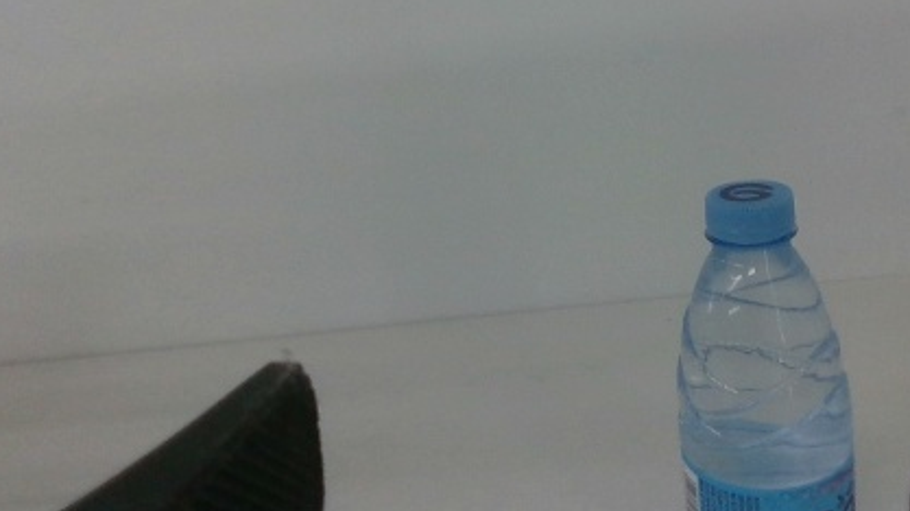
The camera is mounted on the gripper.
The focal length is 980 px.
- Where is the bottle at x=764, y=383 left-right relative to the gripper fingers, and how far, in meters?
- 0.065 meters to the right, approximately.
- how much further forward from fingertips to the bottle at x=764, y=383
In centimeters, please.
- The bottle at x=764, y=383: 20.5 centimeters.
